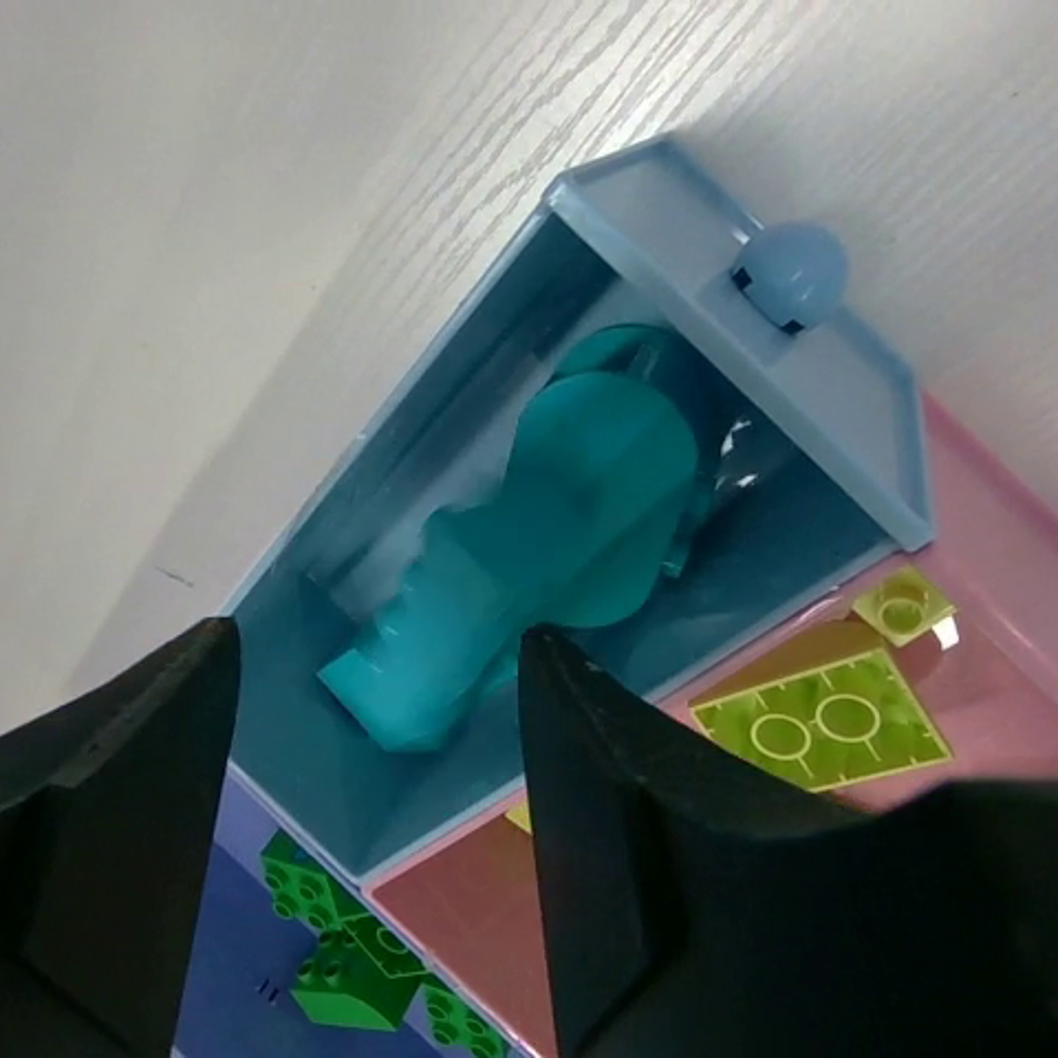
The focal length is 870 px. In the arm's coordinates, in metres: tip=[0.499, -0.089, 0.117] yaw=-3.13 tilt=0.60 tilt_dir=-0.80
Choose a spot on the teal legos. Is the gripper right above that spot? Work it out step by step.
Teal legos: at (589, 486)
Spot straight below the gripper: (483, 522)
Error right in the picture ≈ 0.022 m
Error up in the picture ≈ 0.012 m
Picture right, in the arm's axes = (cos(yaw), sin(yaw)) = (cos(-3.13), sin(-3.13)) = (-1.000, -0.012)
Picture up, in the arm's axes = (-sin(yaw), cos(yaw)) = (0.012, -1.000)
Move = error right × picture right + error up × picture up = 0.022 × (-1.000, -0.012) + 0.012 × (0.012, -1.000) = (-0.022, -0.012) m
New position = tip + move = (0.499, -0.089) + (-0.022, -0.012) = (0.477, -0.101) m
Length of the move = √((-0.022)² + (-0.012)²) = 0.025 m
Lined up (within 0.02 m)? 0.025 ≥ 0.02, so no
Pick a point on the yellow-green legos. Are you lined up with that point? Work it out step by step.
Yellow-green legos: at (803, 724)
Spot straight below the gripper: (483, 522)
Error right in the picture ≈ 0.074 m
Error up in the picture ≈ -0.044 m
Picture right, in the arm's axes = (cos(yaw), sin(yaw)) = (cos(-3.13), sin(-3.13)) = (-1.000, -0.012)
Picture up, in the arm's axes = (-sin(yaw), cos(yaw)) = (0.012, -1.000)
Move = error right × picture right + error up × picture up = 0.074 × (-1.000, -0.012) + (-0.044) × (0.012, -1.000) = (-0.075, 0.043) m
New position = tip + move = (0.499, -0.089) + (-0.075, 0.043) = (0.424, -0.046) m
Length of the move = √((-0.075)² + 0.043²) = 0.086 m
Lined up (within 0.02 m)? 0.086 ≥ 0.02, so no
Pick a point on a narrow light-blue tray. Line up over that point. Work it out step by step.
Narrow light-blue tray: at (843, 408)
Spot straight below the gripper: (483, 522)
Error right in the picture ≈ 0.065 m
Error up in the picture ≈ 0.042 m
Picture right, in the arm's axes = (cos(yaw), sin(yaw)) = (cos(-3.13), sin(-3.13)) = (-1.000, -0.012)
Picture up, in the arm's axes = (-sin(yaw), cos(yaw)) = (0.012, -1.000)
Move = error right × picture right + error up × picture up = 0.065 × (-1.000, -0.012) + 0.042 × (0.012, -1.000) = (-0.064, -0.043) m
New position = tip + move = (0.499, -0.089) + (-0.064, -0.043) = (0.435, -0.132) m
Length of the move = √((-0.064)² + (-0.043)²) = 0.077 m
Lined up to begin with (within 0.02 m)? 0.077 ≥ 0.02, so no
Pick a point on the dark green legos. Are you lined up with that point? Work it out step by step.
Dark green legos: at (342, 937)
Spot straight below the gripper: (483, 522)
Error right in the picture ≈ -0.065 m
Error up in the picture ≈ -0.211 m
Picture right, in the arm's axes = (cos(yaw), sin(yaw)) = (cos(-3.13), sin(-3.13)) = (-1.000, -0.012)
Picture up, in the arm's axes = (-sin(yaw), cos(yaw)) = (0.012, -1.000)
Move = error right × picture right + error up × picture up = -0.065 × (-1.000, -0.012) + (-0.211) × (0.012, -1.000) = (0.062, 0.212) m
New position = tip + move = (0.499, -0.089) + (0.062, 0.212) = (0.561, 0.123) m
Length of the move = √(0.062² + 0.212²) = 0.221 m
Lined up (within 0.02 m)? 0.221 ≥ 0.02, so no
